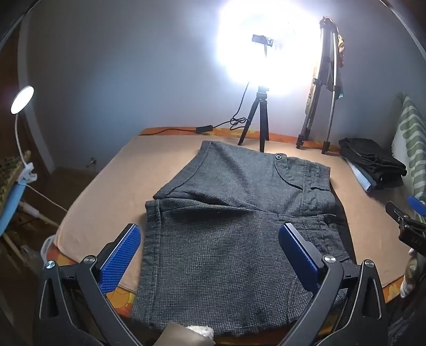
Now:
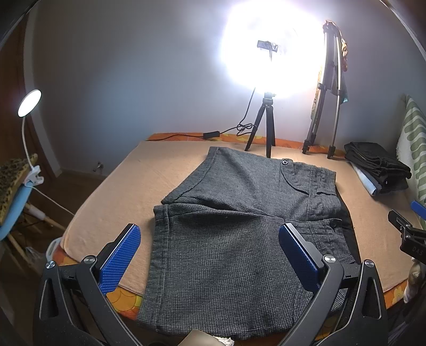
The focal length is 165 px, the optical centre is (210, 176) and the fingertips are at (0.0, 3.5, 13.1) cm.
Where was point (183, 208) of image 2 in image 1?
[175, 203]
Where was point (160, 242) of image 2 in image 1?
[152, 238]
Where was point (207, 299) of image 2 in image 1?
[200, 296]
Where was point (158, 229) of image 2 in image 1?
[150, 224]
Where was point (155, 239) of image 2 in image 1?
[146, 235]
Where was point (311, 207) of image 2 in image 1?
[305, 202]
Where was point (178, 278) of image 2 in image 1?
[170, 275]
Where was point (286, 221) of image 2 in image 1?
[279, 216]
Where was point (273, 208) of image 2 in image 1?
[266, 203]
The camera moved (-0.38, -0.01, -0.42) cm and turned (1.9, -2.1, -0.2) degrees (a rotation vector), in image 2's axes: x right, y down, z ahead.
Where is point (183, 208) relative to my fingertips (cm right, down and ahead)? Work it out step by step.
In image 1: (175, 203)
Lens distortion: small
Corrected for the turn = (175, 203) rotated by (-1.9, 2.1, 0.2) degrees = (181, 208)
Parallax in x = 181 - 183 = -2 px, too small to triangulate
Depth by eye ≈ 29.2 cm
Right of the camera = (x - centre x) · depth / focal length = (183 - 210) · 29.2 / 165 = -4.8 cm
Down from the camera = (y - centre y) · depth / focal length = (208 - 176) · 29.2 / 165 = 5.7 cm
Offset = (right, down, depth) - fingertips = (-4.8, 5.7, 29.2) - (0.0, 3.5, 13.1) = (-4.8, 2.2, 16.1) cm
If I closed now, would that point be between the fingertips? no
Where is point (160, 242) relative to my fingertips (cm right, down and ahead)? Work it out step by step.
In image 1: (152, 238)
Lens distortion: small
Corrected for the turn = (152, 238) rotated by (-1.9, 2.1, 0.2) degrees = (158, 243)
Parallax in x = 158 - 160 = -2 px, too small to triangulate
Depth by eye ≈ 26.1 cm
Right of the camera ≈ -8.7 cm
Down from the camera ≈ 11.5 cm
Offset = (right, down, depth) - fingertips = (-8.7, 11.5, 26.1) - (0.0, 3.5, 13.1) = (-8.7, 8.0, 13.0) cm
If I closed now, would that point be between the fingertips? no
